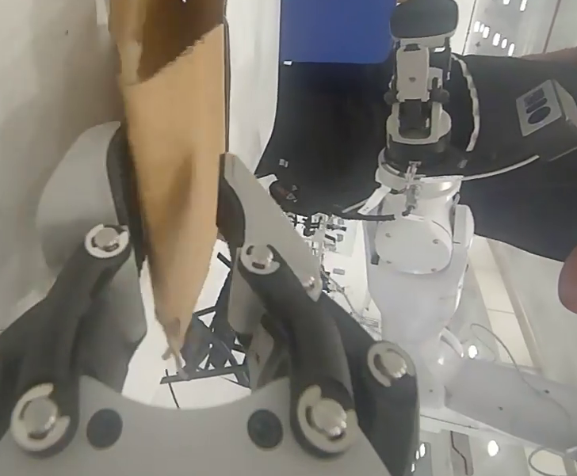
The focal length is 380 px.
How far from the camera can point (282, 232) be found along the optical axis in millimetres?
107

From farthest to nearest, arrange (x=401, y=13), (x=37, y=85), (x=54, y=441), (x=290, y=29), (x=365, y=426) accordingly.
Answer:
(x=290, y=29) > (x=401, y=13) > (x=37, y=85) > (x=365, y=426) > (x=54, y=441)

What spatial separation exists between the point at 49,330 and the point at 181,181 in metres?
0.06

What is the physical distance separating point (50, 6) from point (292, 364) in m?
0.12

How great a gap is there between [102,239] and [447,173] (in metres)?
0.37

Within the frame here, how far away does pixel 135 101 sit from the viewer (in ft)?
0.30

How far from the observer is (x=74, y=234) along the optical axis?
9.0 cm

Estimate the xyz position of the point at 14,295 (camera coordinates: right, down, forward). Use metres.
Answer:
(-0.085, 0.020, 0.108)

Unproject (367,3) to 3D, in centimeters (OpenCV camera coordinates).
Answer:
(11.6, -32.4, 51.8)

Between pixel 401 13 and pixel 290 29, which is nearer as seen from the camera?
pixel 401 13

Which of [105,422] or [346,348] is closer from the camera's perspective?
[105,422]

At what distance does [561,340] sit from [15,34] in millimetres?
5939

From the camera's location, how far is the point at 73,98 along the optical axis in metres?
0.12

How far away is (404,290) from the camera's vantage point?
0.53m

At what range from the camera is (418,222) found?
43.4cm

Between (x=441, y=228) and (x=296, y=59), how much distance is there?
12.27 inches

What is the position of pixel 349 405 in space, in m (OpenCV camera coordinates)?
(0.010, 0.028, 0.072)

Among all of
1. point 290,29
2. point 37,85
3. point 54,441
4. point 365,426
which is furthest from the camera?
point 290,29

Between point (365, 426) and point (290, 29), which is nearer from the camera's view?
point (365, 426)

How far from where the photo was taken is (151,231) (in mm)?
108

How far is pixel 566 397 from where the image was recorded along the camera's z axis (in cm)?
57.7

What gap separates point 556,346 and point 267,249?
19.364 ft

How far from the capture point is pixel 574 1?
5.48m
